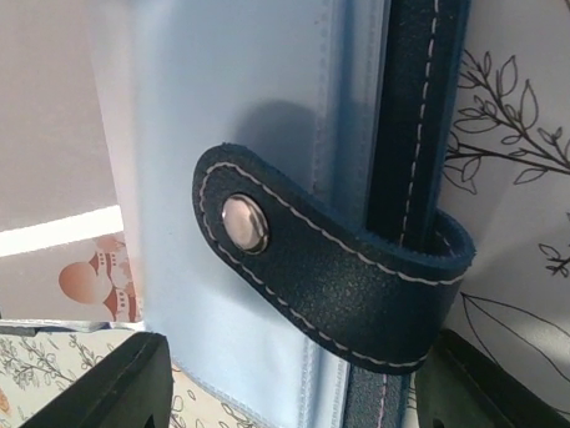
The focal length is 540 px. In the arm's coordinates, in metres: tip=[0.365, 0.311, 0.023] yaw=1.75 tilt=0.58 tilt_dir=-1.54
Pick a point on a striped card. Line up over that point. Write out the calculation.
Striped card: pixel (6, 115)
Spot straight below the gripper: (304, 355)
Gap right in the picture ≈ -0.059 m
Gap up in the picture ≈ 0.040 m
Picture right, in the arm's axes = (cos(yaw), sin(yaw)) = (cos(1.75), sin(1.75)) = (-0.178, 0.984)
Picture up, in the arm's axes = (-sin(yaw), cos(yaw)) = (-0.984, -0.178)
Move = gap right × picture right + gap up × picture up = -0.059 × (-0.178, 0.984) + 0.040 × (-0.984, -0.178) = (-0.029, -0.065) m
Goal = tip + move = (0.365, 0.311) + (-0.029, -0.065) = (0.336, 0.246) m
Distance to move = √((-0.029)² + (-0.065)²) = 0.071 m
Lined up before the move (within 0.02 m)? 0.071 ≥ 0.02, so no
